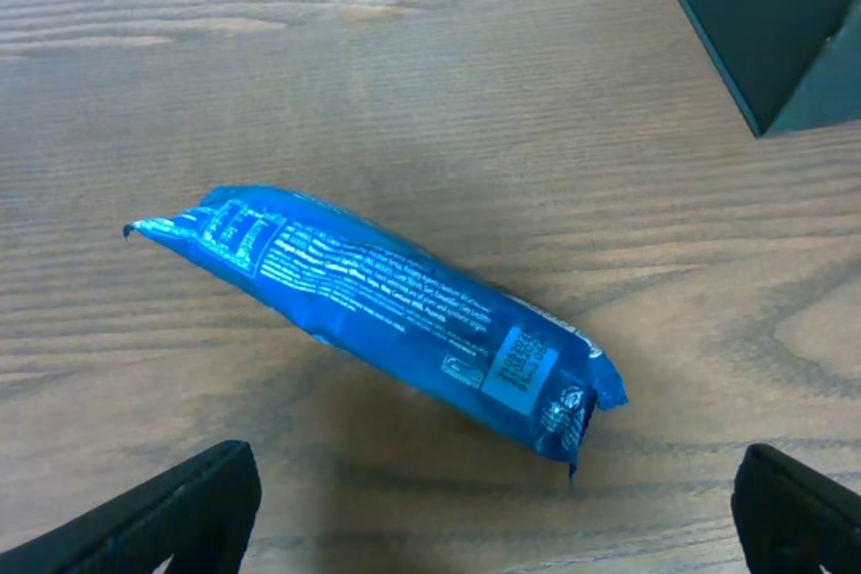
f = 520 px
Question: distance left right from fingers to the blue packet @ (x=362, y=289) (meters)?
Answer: Left 0.043 meters

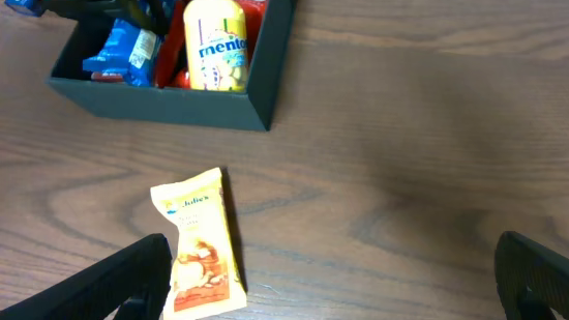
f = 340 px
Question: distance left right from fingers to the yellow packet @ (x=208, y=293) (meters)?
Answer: Left 0.102 meters

